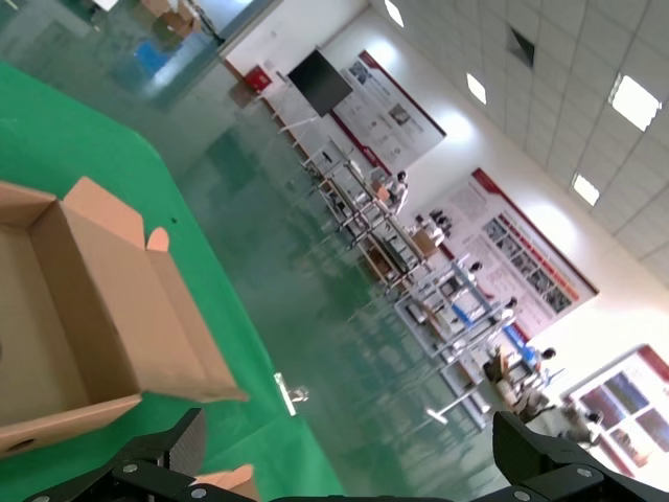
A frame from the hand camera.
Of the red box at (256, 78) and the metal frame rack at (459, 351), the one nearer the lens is the metal frame rack.
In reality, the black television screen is 536 millimetres wide.
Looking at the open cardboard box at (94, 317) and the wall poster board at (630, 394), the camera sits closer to the open cardboard box.
